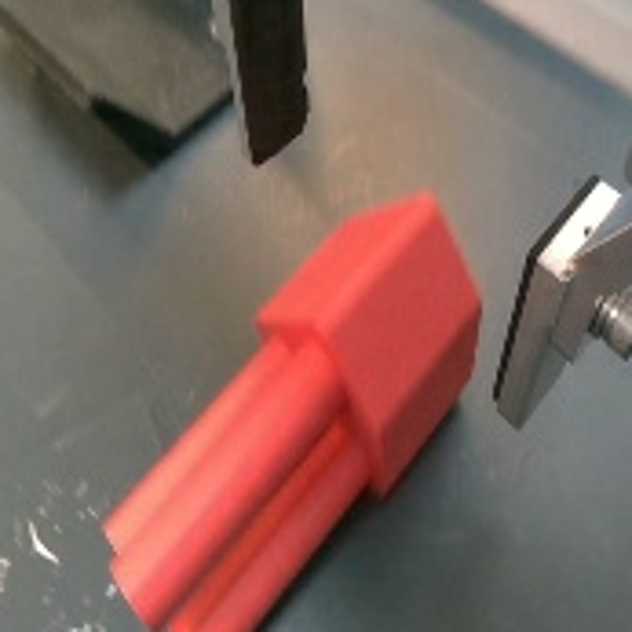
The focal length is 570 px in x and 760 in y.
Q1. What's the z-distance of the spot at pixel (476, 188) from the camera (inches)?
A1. ~8.8 in

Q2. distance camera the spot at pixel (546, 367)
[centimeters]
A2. ~12.2 cm

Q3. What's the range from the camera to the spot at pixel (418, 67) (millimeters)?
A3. ~261 mm

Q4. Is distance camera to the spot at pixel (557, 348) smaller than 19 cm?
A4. Yes

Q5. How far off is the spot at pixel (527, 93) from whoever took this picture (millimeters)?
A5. ~247 mm

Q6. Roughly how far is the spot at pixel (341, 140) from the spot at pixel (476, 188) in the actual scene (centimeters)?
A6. ~5.8 cm

